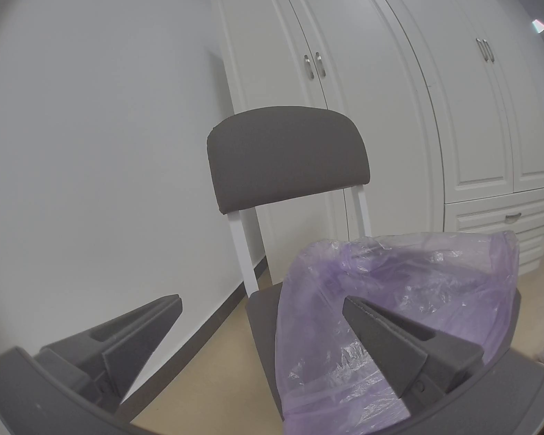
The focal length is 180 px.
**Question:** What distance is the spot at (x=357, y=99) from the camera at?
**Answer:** 54.6 cm

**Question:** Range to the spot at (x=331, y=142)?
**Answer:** 38.4 cm

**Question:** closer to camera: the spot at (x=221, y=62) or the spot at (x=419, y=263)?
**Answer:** the spot at (x=419, y=263)

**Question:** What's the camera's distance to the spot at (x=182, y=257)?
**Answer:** 67.0 cm

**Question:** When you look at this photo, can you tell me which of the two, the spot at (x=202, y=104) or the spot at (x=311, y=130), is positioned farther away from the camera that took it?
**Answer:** the spot at (x=202, y=104)

